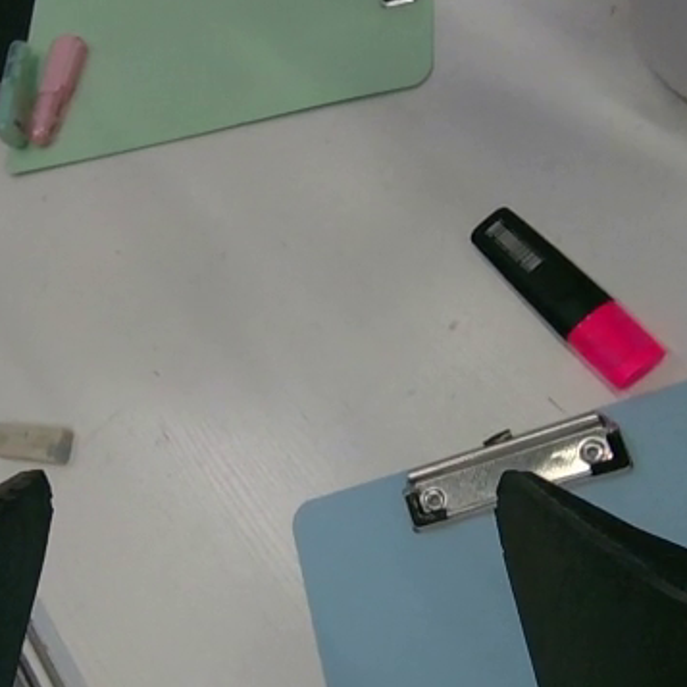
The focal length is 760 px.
In the image, the sideways direction away from the green clipboard at <222, 16> for the gripper is right.
Carrying the small grey block at <16, 439> to the green clipboard at <222, 16> means a horizontal move to the right in the frame.
The vertical direction in the picture that takes the green clipboard at <222, 16> to the small grey block at <16, 439> is down.
